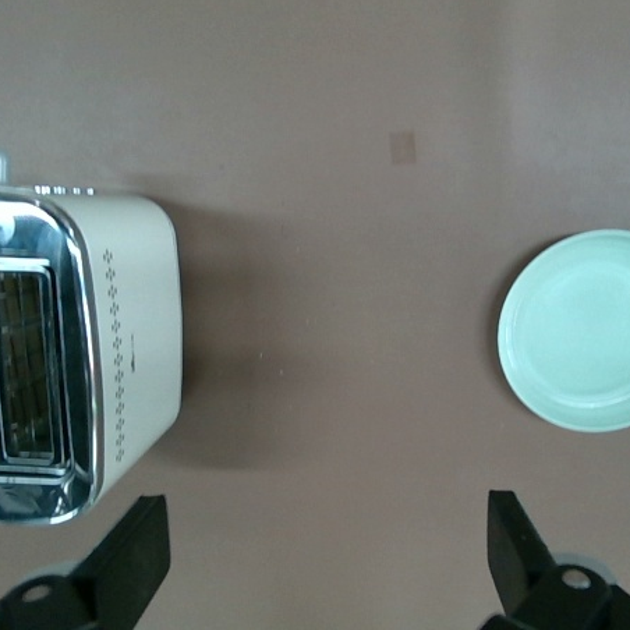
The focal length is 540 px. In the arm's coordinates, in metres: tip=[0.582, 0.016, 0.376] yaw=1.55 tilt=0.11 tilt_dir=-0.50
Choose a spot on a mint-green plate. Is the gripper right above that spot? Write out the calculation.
Mint-green plate: at (604, 319)
Going straight down, the gripper lands at: (375, 290)
Error right in the picture ≈ 0.226 m
Error up in the picture ≈ -0.030 m
Picture right, in the arm's axes = (cos(yaw), sin(yaw)) = (cos(1.55), sin(1.55)) = (0.021, 1.000)
Picture up, in the arm's axes = (-sin(yaw), cos(yaw)) = (-1.000, 0.021)
Move = error right × picture right + error up × picture up = 0.226 × (0.021, 1.000) + (-0.030) × (-1.000, 0.021) = (0.035, 0.225) m
Goal = tip + move = (0.582, 0.016) + (0.035, 0.225) = (0.617, 0.241) m
Distance to move = √(0.035² + 0.225²) = 0.228 m
Lined up (within 0.02 m)? 0.228 ≥ 0.02, so no
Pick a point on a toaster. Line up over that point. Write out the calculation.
Toaster: at (49, 292)
Going straight down, the gripper lands at: (375, 290)
Error right in the picture ≈ -0.216 m
Error up in the picture ≈ 0.033 m
Picture right, in the arm's axes = (cos(yaw), sin(yaw)) = (cos(1.55), sin(1.55)) = (0.021, 1.000)
Picture up, in the arm's axes = (-sin(yaw), cos(yaw)) = (-1.000, 0.021)
Move = error right × picture right + error up × picture up = -0.216 × (0.021, 1.000) + 0.033 × (-1.000, 0.021) = (-0.038, -0.215) m
Goal = tip + move = (0.582, 0.016) + (-0.038, -0.215) = (0.544, -0.199) m
Distance to move = √((-0.038)² + (-0.215)²) = 0.218 m
Already lined up (within 0.02 m)? 0.218 ≥ 0.02, so no
